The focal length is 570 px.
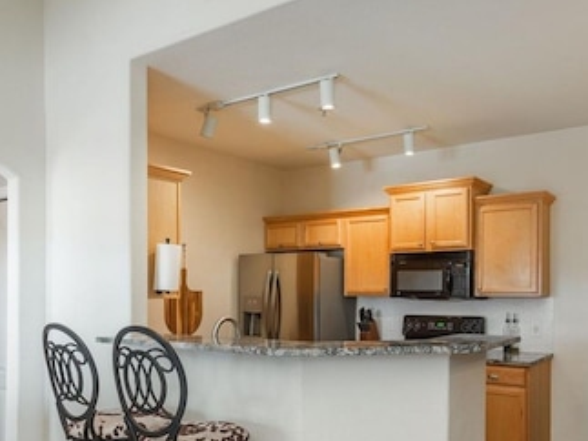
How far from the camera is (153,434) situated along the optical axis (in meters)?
2.32

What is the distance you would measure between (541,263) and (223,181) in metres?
3.06

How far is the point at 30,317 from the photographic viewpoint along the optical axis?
3786 mm

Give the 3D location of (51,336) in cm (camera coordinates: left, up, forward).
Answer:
(153, -76, 382)

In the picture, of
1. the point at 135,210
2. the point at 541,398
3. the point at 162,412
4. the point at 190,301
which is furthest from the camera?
the point at 190,301

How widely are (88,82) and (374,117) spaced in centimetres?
195

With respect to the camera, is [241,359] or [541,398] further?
[541,398]

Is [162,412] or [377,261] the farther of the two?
[377,261]

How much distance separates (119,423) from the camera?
263 cm

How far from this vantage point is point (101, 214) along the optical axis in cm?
353

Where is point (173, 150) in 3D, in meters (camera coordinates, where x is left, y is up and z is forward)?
(1.03, 0.59, 5.31)

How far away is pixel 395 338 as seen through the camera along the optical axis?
5.31 metres

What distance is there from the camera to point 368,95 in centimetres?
392

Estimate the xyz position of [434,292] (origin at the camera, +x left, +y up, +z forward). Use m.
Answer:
(-1.20, -0.62, 4.71)

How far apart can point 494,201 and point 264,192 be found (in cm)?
249

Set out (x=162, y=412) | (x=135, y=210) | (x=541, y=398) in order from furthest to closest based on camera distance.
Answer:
(x=541, y=398), (x=135, y=210), (x=162, y=412)

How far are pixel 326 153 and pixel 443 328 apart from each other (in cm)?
199

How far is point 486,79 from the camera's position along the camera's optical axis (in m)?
3.56

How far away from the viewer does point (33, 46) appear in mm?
4028

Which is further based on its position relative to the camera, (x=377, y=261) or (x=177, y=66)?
(x=377, y=261)

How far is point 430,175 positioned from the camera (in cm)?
526

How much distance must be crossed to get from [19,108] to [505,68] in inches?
118

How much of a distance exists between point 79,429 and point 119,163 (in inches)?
58.9
